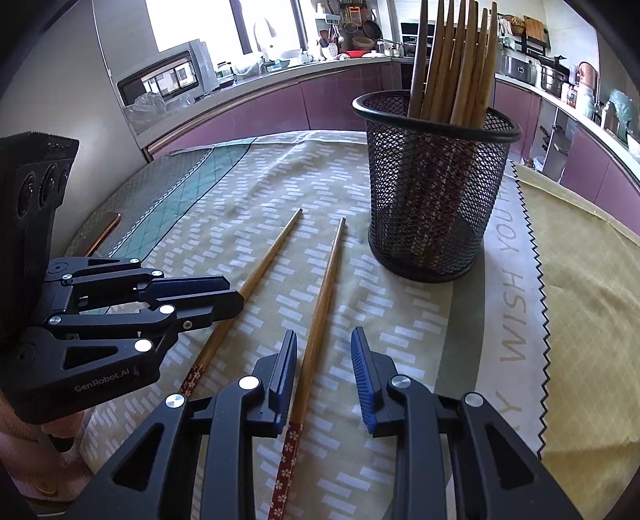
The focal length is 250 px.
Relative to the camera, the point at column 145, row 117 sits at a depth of 41.0cm.
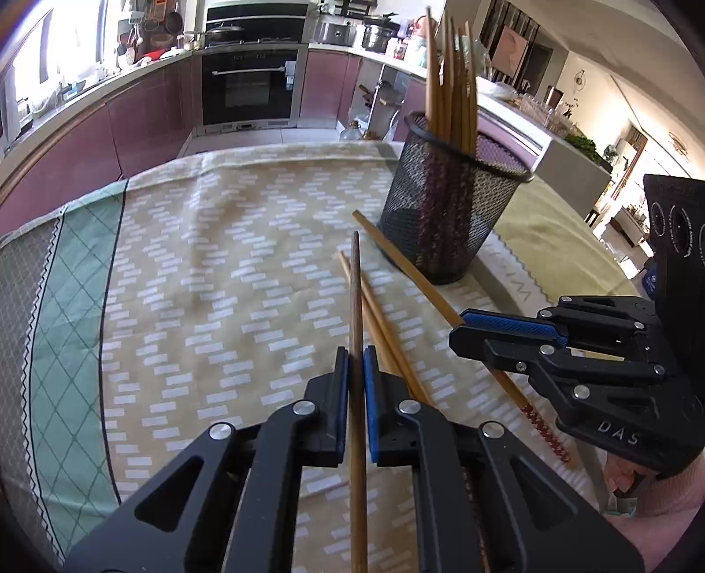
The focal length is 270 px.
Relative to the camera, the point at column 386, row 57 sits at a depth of 113.7cm.
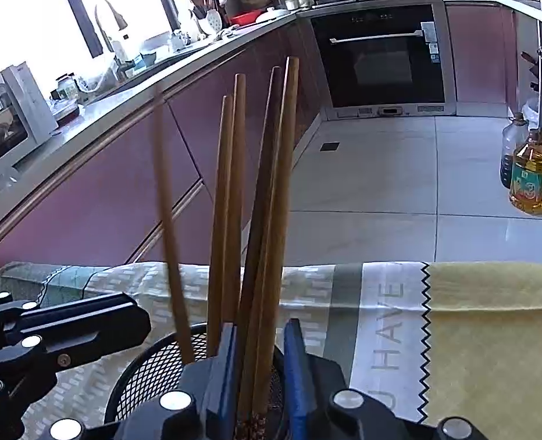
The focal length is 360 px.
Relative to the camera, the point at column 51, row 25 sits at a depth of 124.6cm.
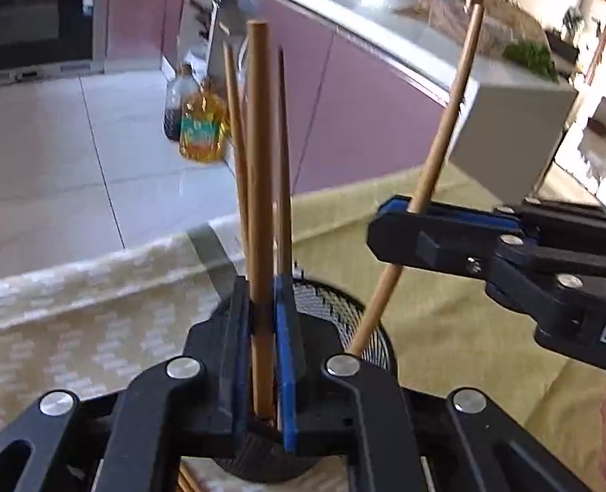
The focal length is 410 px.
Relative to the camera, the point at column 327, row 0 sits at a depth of 87.0cm.
